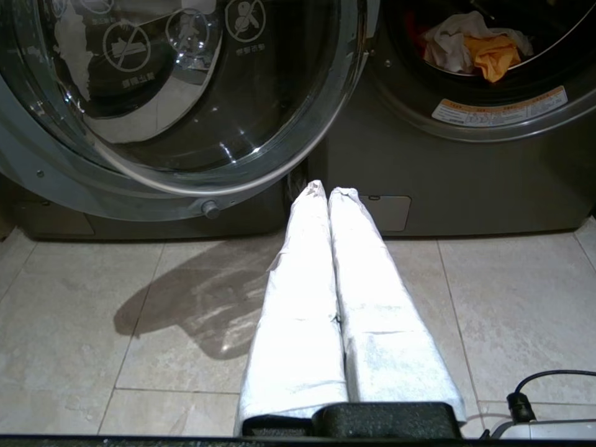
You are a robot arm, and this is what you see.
distance from the tiled floor seen at x=78, y=298 to the spot at x=116, y=178 is roughly 0.513 m
The range from the camera to the tiled floor seen at x=78, y=298 is 0.886 m.
Compared with the spot at x=116, y=178, the spot at x=526, y=258 is farther from the lens by 0.418 m.
Going straight from the spot at x=45, y=99 to the spot at x=506, y=87 covers 0.747 m.
The spot at x=506, y=87 sits 0.763 m from the camera.
